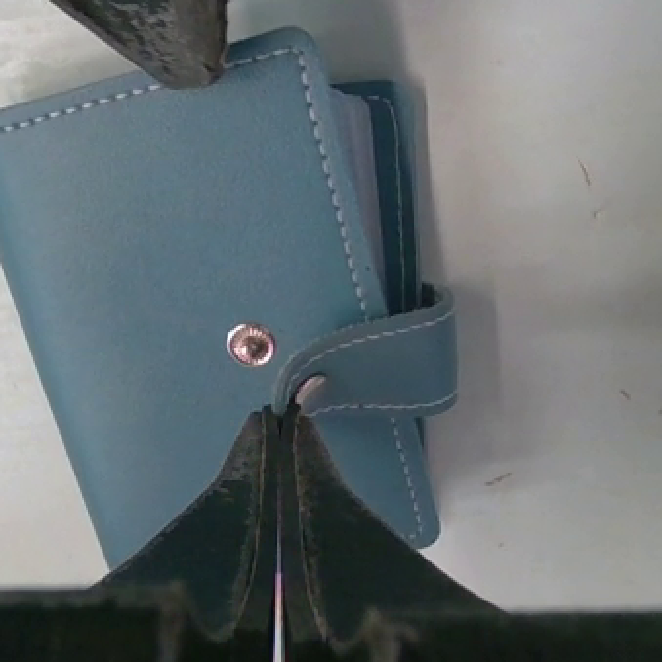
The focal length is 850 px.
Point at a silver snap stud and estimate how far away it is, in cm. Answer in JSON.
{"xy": [248, 340], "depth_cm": 15.7}
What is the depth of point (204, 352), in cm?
15.9
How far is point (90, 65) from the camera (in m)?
0.158
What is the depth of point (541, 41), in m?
0.147
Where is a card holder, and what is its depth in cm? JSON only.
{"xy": [192, 248], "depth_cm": 15.1}
